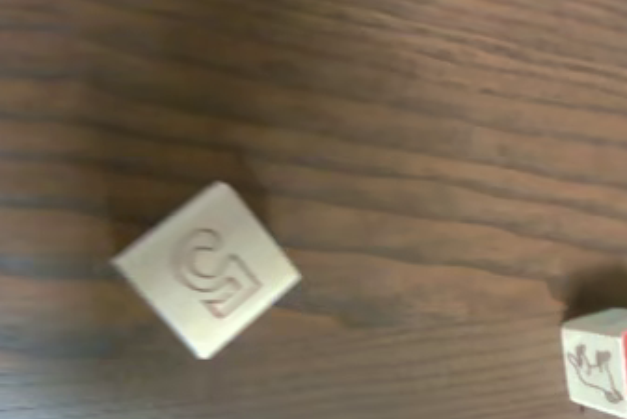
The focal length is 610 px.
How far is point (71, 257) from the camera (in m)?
0.153
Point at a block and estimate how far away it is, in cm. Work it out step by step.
Location: (207, 265)
Opposite edges: (158, 312), (259, 223)
Size in the image = sqrt((259 - 158)^2 + (312 - 223)^2) = 135 px
Physical size: about 3.0 cm
Depth = focal length * physical size / size in the image = 610 * 3.0 / 135 = 13.6 cm
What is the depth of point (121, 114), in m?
0.158
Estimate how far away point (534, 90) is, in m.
0.217
